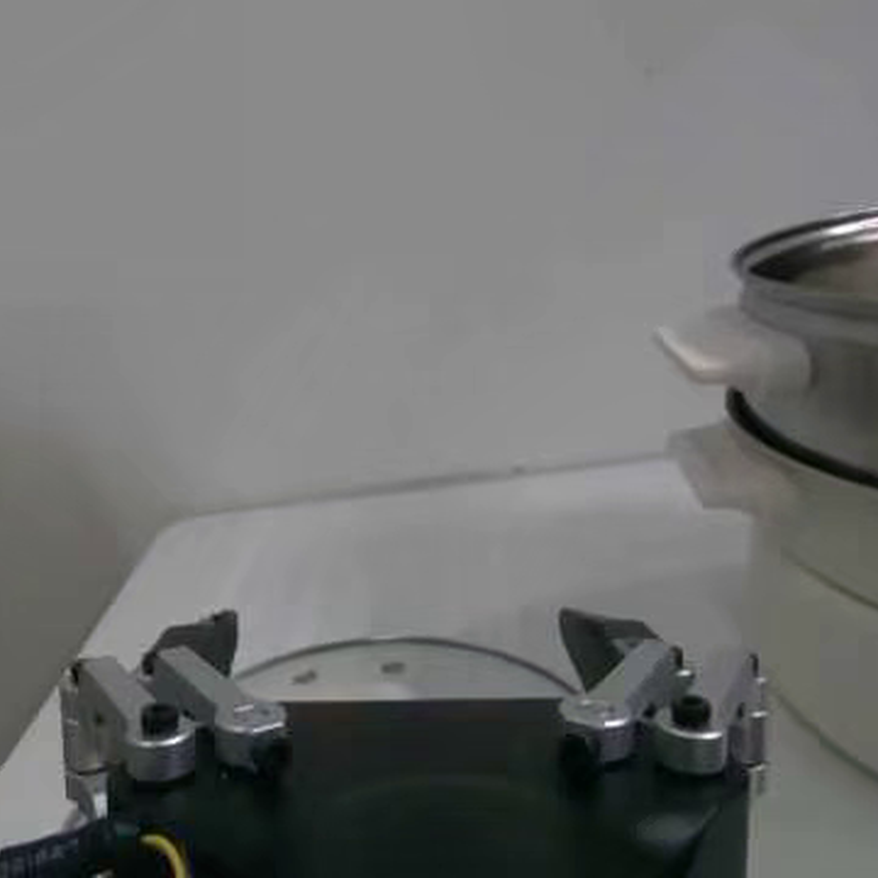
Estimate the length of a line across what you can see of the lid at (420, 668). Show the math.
Real size ≈ 18.4 cm
Endpoints: (247, 668), (545, 668)
Apparent size = 545 − 247 = 298 px
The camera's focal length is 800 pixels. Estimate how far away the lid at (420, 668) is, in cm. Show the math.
Depth = focal length × real size ÷ apparent size = 800 × 18.4 ÷ 298 = 49.4 cm
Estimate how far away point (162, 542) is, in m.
0.720
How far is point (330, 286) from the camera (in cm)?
69.7
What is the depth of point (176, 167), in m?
0.672
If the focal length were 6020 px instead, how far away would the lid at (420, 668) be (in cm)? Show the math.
Depth = focal length × real size ÷ apparent size = 6020 × 18.4 ÷ 298 = 371.7 cm
